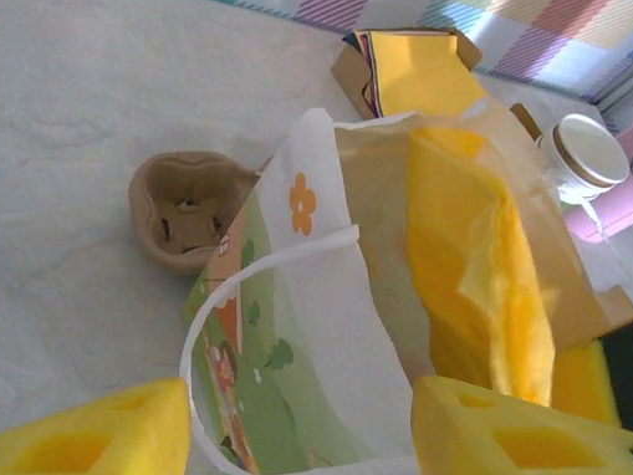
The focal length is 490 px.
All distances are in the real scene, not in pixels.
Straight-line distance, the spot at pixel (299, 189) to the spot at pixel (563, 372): 11.6 cm.
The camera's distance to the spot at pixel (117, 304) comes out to 38.7 cm.
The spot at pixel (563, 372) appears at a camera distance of 17.3 cm.
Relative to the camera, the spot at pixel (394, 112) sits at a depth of 58.2 cm.
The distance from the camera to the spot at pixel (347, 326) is 16.9 cm.
